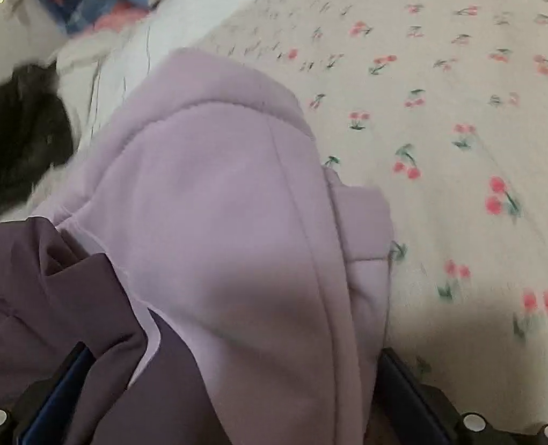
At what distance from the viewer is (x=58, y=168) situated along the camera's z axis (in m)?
0.557

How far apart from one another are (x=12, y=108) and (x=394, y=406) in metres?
0.777

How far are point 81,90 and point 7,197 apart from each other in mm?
298

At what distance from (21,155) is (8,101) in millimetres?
127

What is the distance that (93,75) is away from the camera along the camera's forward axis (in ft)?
2.079

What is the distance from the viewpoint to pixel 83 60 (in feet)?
2.121

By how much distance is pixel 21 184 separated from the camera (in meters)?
0.561

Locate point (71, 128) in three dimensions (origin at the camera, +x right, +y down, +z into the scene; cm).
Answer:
(-41.3, -21.1, 57.9)

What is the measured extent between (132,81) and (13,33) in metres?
0.842

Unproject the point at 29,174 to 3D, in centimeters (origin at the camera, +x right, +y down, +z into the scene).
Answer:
(-51.1, -11.8, 55.6)

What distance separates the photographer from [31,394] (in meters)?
0.058

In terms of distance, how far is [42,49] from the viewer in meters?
0.861

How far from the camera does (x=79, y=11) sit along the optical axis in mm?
747

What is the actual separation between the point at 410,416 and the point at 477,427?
19 millimetres

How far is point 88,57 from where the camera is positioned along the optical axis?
651 mm

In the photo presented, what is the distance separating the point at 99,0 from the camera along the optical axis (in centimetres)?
73.3

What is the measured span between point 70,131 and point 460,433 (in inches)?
28.91

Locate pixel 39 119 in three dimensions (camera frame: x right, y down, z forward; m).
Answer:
(-0.494, -0.242, 0.562)
